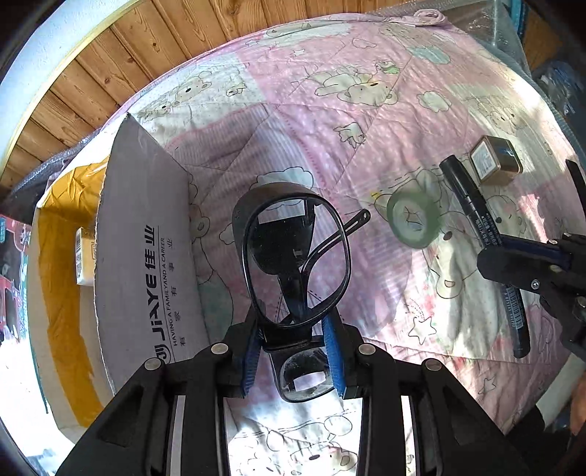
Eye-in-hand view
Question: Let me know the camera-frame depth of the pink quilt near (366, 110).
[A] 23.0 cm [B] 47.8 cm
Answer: A

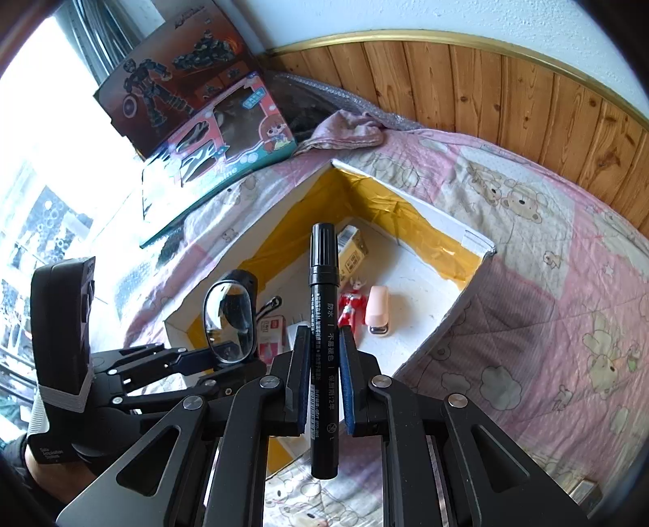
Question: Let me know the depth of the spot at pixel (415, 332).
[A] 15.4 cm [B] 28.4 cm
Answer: B

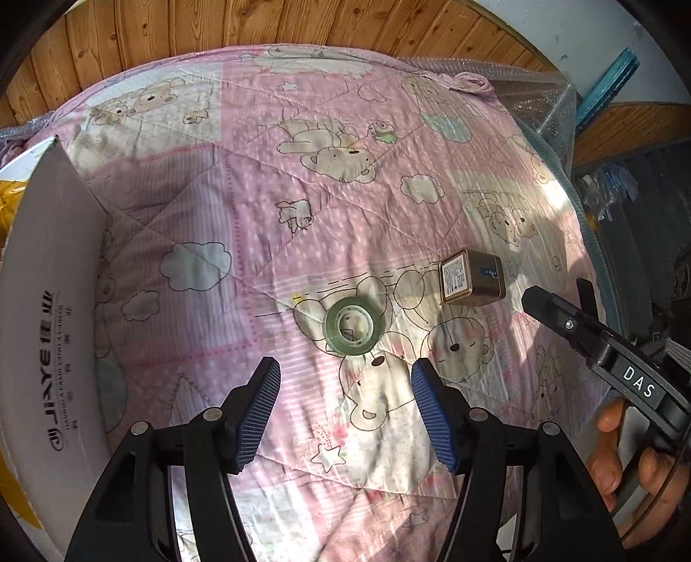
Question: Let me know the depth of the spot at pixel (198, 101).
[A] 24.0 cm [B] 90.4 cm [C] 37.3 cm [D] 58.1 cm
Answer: A

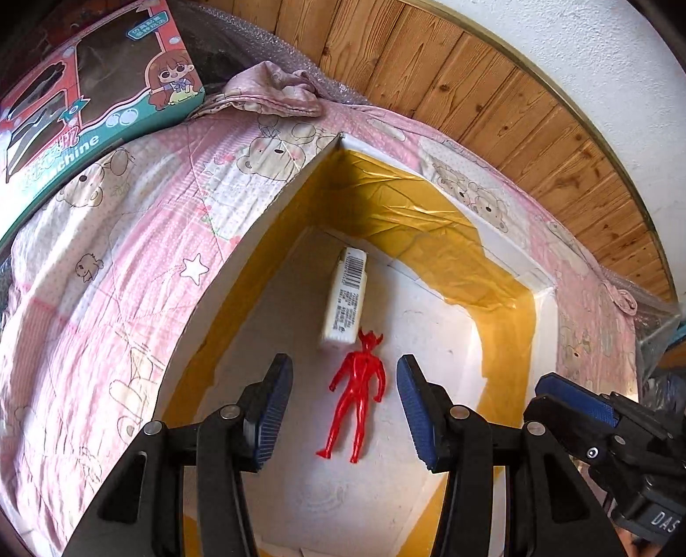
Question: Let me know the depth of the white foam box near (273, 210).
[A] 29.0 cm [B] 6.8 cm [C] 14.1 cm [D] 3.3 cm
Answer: C

